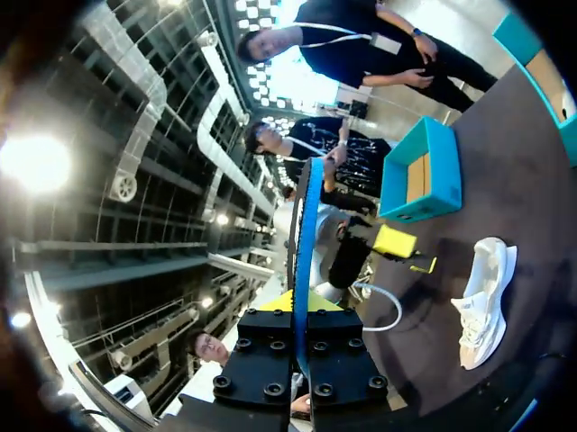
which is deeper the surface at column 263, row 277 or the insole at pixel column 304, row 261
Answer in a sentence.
As for the surface at column 263, row 277 and the insole at pixel column 304, row 261, the farther away is the surface at column 263, row 277.
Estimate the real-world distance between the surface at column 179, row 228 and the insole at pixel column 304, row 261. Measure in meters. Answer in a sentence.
The insole at pixel column 304, row 261 lies at a distance from the surface at column 179, row 228 of about 6.084 m.
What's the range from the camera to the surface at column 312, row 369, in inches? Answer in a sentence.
In this image, the depth of the surface at column 312, row 369 is roughly 2.1 in.
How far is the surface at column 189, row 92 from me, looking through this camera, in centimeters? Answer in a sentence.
The surface at column 189, row 92 lies at roughly 321.2 cm from the camera.
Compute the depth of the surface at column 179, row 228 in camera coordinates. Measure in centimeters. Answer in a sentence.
The camera is separated from the surface at column 179, row 228 by 492.5 cm.
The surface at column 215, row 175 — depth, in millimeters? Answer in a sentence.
From the viewpoint of this photo, the surface at column 215, row 175 is 5500 mm away.
